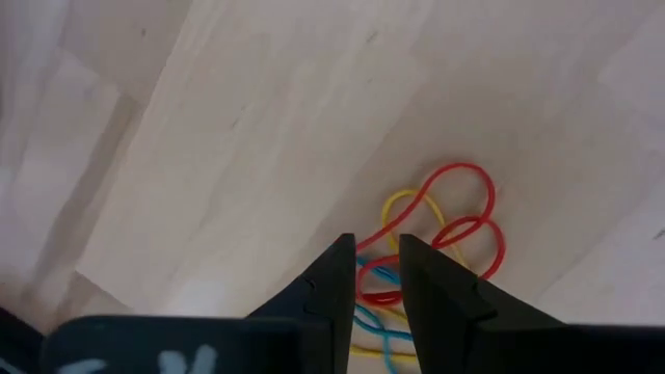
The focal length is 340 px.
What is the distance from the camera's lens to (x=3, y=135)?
163 mm

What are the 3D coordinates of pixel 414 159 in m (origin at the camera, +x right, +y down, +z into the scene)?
(0.031, -0.012, 0.134)

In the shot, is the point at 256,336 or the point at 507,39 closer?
the point at 256,336

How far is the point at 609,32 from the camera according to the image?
0.112 m

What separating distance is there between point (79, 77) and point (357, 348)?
178 millimetres

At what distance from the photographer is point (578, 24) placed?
0.113 meters

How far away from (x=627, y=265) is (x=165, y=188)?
19.8 cm

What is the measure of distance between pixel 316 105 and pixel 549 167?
0.092 m

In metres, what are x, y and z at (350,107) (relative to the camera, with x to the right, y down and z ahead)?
(0.006, -0.033, 0.132)

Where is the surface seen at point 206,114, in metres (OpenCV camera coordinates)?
(-0.055, -0.032, 0.143)

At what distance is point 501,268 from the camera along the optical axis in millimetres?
140

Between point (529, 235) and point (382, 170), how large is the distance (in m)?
0.064

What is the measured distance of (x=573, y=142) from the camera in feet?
0.402

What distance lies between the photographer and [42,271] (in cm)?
18.2

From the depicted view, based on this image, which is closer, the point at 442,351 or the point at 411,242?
the point at 442,351

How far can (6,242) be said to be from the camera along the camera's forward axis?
0.593 feet

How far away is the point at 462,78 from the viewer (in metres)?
0.123

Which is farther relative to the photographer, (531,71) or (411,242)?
(531,71)

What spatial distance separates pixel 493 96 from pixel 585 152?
40mm

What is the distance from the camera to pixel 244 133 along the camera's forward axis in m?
0.142

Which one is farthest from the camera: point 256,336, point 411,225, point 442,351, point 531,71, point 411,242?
point 411,225

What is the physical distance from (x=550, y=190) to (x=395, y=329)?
0.291 ft

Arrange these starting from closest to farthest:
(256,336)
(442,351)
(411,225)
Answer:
(256,336)
(442,351)
(411,225)
